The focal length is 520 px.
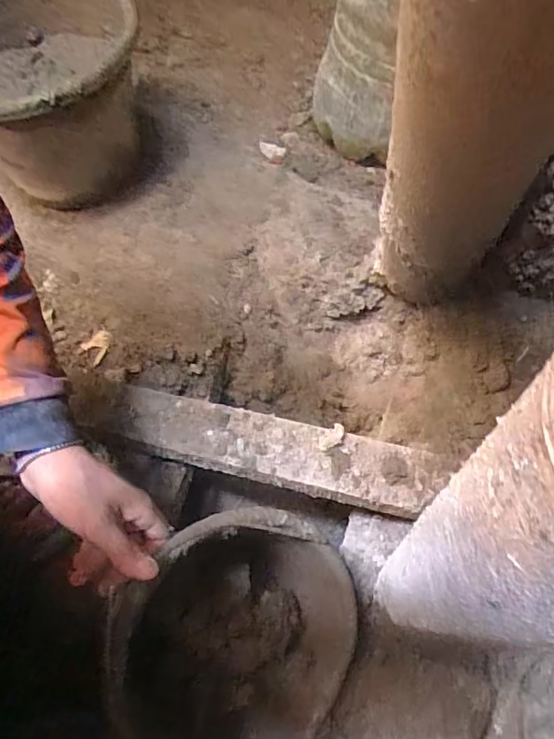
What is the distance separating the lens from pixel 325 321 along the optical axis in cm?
65.1

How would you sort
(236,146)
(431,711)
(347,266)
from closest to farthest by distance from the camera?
(431,711) → (347,266) → (236,146)

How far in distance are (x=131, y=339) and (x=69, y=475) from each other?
274 millimetres

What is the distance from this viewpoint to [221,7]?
2.883 feet

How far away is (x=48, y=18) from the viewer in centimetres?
68.4

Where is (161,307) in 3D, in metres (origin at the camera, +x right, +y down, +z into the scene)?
(-0.137, -0.071, 0.633)

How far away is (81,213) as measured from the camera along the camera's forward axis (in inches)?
27.30

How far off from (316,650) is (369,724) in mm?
84

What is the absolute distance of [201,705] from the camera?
0.476 meters

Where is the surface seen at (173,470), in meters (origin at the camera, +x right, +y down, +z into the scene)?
(-0.116, 0.114, 0.572)

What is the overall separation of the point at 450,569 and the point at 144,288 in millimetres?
498

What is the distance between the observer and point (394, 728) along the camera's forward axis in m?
0.464

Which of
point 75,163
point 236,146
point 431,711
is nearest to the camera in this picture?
point 431,711

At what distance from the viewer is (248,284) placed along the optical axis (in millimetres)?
642

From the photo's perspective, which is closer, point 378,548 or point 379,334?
point 378,548

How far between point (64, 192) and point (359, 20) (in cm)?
39.3

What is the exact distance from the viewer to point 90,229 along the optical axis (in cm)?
68.3

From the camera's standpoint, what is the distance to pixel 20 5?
2.252 feet

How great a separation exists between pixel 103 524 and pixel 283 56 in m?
0.789

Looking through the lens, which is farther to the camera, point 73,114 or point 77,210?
point 77,210

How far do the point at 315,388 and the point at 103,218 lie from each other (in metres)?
0.345

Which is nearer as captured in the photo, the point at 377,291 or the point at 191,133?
the point at 377,291

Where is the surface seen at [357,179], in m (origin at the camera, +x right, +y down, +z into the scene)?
(0.105, -0.242, 0.712)
